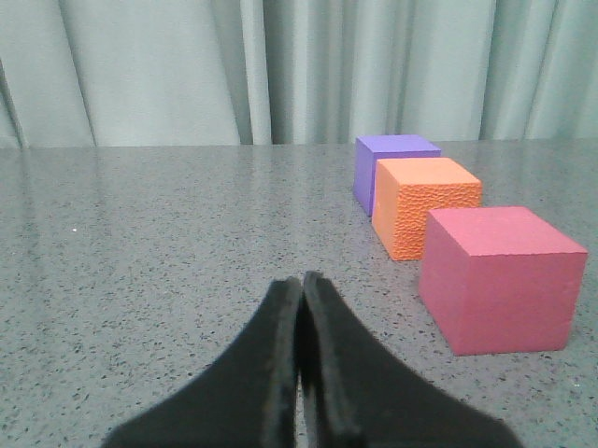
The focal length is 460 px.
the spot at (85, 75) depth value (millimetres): 612
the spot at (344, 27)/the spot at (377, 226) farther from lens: spot at (344, 27)
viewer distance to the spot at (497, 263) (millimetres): 222
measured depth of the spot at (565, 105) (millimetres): 685
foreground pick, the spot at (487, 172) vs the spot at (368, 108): spot at (487, 172)
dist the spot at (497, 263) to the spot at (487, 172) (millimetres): 344
